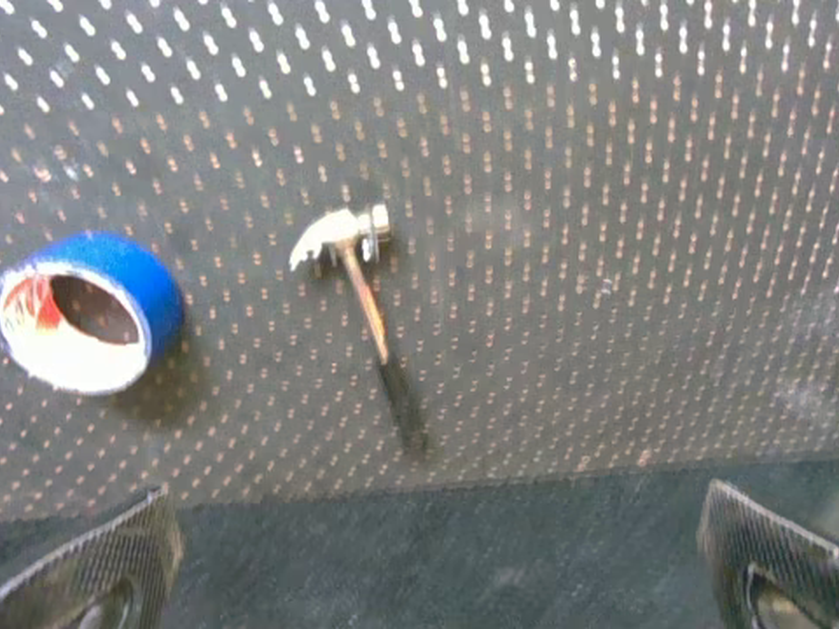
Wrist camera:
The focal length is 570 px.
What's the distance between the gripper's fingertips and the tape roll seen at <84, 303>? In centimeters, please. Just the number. 36.0
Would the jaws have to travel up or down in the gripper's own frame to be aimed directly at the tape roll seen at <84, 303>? down
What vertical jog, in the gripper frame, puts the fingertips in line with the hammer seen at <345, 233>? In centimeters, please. down 4.8
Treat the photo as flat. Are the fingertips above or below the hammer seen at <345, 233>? below
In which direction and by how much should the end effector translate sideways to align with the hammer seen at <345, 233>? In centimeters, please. left 6.5
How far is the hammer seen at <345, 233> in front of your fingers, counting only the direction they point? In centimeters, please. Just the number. 26.5
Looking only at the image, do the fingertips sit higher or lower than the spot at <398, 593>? higher
